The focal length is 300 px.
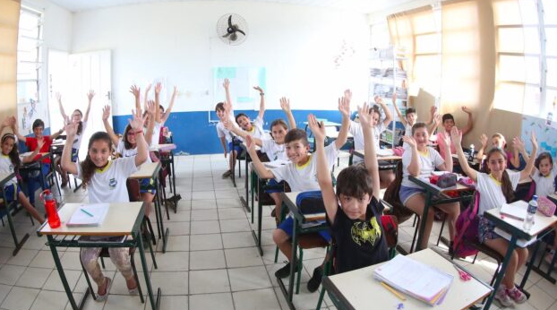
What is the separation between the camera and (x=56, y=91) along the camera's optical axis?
571cm

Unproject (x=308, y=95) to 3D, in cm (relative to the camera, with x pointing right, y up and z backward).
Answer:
(68, 139, -702)

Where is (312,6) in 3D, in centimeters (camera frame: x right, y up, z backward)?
(73, 319, -653)

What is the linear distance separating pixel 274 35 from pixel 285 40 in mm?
267

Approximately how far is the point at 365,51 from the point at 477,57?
9.74 feet

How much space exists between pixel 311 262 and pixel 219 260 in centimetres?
90

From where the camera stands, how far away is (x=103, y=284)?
233 cm

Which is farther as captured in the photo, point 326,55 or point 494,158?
point 326,55

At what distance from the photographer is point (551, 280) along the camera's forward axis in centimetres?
284

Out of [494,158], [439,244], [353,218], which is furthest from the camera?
[439,244]

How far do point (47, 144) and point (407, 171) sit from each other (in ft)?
16.6

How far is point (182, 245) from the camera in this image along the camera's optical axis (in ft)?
10.2

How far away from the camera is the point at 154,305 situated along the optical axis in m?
2.07

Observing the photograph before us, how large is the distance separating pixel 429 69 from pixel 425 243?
12.7 ft

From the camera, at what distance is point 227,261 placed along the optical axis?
9.45 feet

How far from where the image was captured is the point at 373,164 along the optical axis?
6.35ft

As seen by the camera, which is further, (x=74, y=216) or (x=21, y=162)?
(x=21, y=162)

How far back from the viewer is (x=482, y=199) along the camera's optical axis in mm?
2650

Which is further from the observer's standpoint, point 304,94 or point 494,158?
point 304,94

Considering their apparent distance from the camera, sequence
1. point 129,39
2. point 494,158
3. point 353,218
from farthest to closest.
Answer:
point 129,39 > point 494,158 > point 353,218

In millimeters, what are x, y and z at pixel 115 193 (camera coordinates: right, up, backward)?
(-1390, -332, -2450)

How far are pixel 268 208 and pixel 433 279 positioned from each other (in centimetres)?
288

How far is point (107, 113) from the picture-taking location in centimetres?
321
